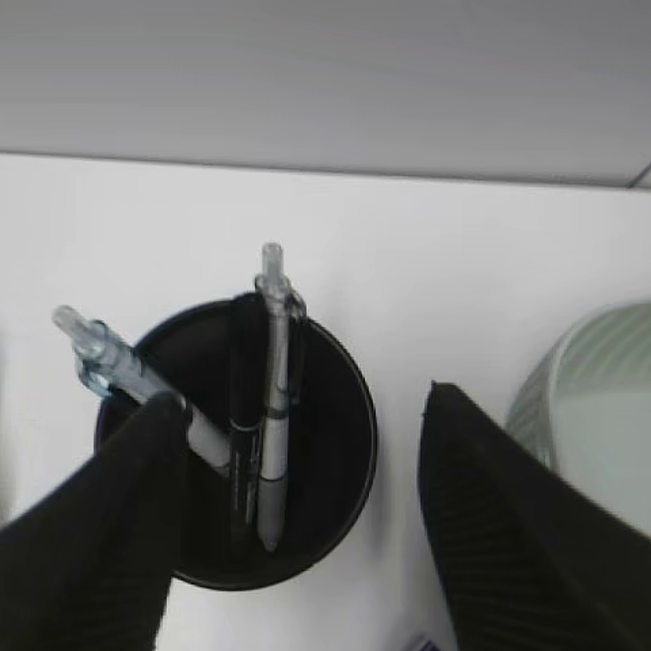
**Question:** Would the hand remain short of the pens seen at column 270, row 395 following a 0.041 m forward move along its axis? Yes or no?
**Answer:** yes

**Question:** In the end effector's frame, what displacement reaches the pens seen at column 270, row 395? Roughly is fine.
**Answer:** 0.01 m to the left / 0.04 m down / 0.08 m forward

